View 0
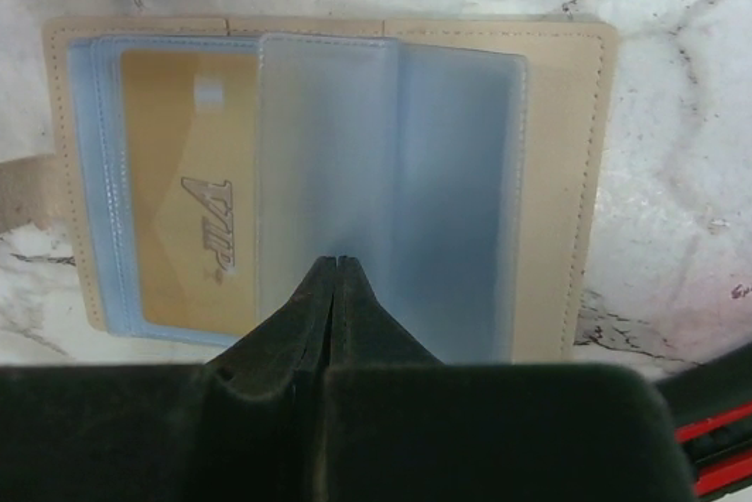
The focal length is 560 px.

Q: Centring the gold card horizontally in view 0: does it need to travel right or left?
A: right
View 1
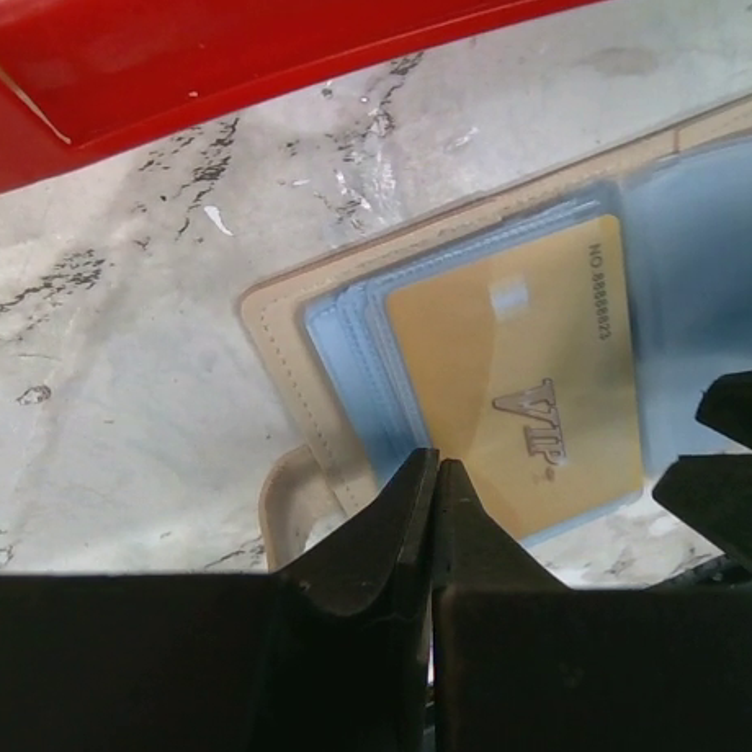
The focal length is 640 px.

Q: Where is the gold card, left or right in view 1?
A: right
